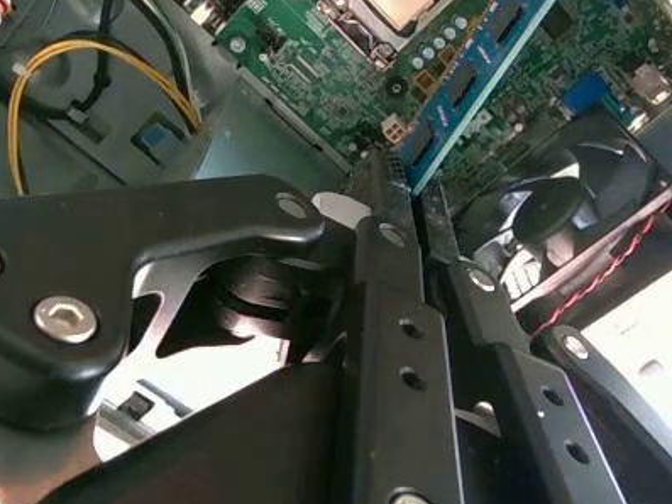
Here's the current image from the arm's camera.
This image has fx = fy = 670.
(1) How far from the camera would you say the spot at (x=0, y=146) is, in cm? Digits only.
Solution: 34.3
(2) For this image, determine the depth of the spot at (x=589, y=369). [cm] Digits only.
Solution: 11.2
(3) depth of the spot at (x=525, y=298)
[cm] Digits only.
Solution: 25.8
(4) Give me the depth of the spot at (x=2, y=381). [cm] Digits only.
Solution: 7.2
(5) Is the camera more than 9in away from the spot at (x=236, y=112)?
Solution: Yep
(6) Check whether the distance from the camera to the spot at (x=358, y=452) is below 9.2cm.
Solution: Yep
